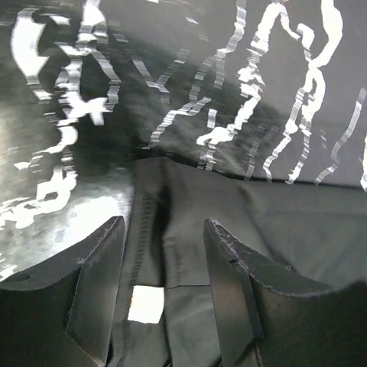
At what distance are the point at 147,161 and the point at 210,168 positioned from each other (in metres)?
0.045

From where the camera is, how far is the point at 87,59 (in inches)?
5.90

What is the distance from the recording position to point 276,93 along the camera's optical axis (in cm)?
20.0

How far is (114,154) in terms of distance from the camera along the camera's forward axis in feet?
0.561

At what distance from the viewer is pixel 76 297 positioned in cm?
7.0

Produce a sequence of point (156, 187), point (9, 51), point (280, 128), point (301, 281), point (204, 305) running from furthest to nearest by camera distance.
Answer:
point (204, 305) > point (280, 128) > point (156, 187) > point (9, 51) > point (301, 281)

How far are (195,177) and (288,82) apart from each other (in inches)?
3.50

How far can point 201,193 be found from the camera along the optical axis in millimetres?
194

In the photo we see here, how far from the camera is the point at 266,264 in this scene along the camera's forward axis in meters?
0.089

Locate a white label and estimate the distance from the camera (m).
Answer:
(145, 304), 0.213 m

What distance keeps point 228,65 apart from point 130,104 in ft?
0.212

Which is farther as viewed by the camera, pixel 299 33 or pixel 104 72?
pixel 299 33

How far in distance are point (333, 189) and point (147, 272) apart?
6.39 inches

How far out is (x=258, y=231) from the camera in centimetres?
22.8

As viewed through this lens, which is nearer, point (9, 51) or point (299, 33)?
point (9, 51)

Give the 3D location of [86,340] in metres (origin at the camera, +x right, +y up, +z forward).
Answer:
(-0.026, -0.043, 0.079)

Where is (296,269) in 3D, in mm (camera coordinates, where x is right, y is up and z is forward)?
(96, -74, 258)

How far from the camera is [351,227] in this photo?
0.877ft
